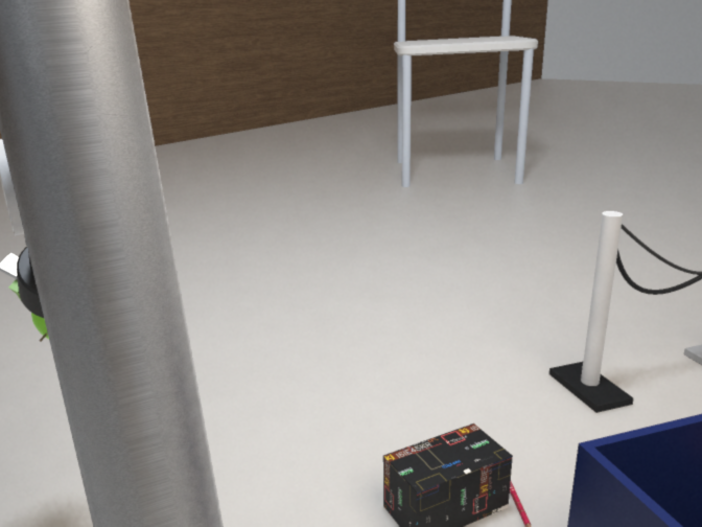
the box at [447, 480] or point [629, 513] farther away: the box at [447, 480]
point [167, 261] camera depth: 25 centimetres
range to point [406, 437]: 87 centimetres
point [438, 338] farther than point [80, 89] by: 93 centimetres
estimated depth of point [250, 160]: 266 centimetres
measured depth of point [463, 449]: 73 centimetres
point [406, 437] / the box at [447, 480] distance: 19 centimetres
